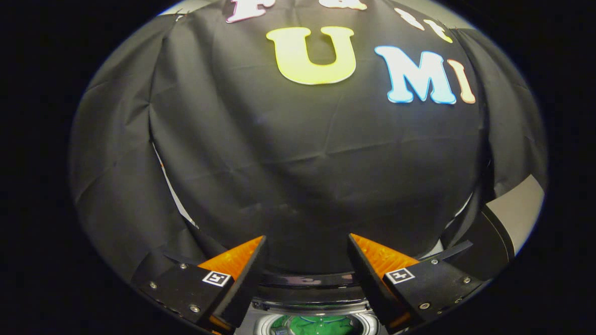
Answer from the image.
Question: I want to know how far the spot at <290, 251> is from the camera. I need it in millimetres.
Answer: The estimated depth of the spot at <290, 251> from the camera is 689mm.

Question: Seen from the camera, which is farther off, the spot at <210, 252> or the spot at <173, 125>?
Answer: In terms of distance to the camera, between the spot at <210, 252> and the spot at <173, 125> the larger belongs to the spot at <210, 252>.

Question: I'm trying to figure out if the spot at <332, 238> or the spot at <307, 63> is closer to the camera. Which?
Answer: Of the spot at <307, 63> and the spot at <332, 238>, the one nearer the lens is the spot at <307, 63>.

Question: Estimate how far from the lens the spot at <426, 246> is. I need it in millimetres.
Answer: The photo places the spot at <426, 246> at a depth of 753mm.

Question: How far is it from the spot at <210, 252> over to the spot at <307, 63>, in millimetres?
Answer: The distance separating the spot at <210, 252> and the spot at <307, 63> is roughly 933mm.

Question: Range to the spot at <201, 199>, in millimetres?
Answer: The z-distance from the camera to the spot at <201, 199> is 530mm.

